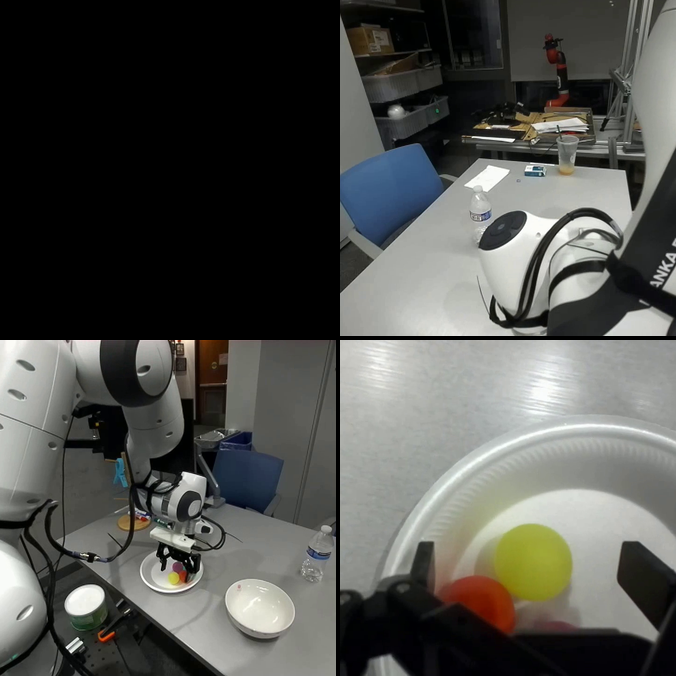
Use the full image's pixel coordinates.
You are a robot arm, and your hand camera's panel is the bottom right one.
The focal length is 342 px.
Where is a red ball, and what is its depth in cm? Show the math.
Pixel: (485, 601)
Opposite edges: (451, 582), (515, 614)
Size in pixels = √((515 - 451)² + (614 - 582)²) = 72 px
Real size ≈ 3.4 cm
Depth = focal length × real size / size in pixels = 342 × 3.4 / 72 = 16.1 cm
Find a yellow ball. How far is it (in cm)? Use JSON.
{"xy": [533, 561], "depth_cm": 16.6}
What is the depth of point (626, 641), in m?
0.093
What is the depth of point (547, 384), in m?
0.199
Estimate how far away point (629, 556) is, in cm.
14.8
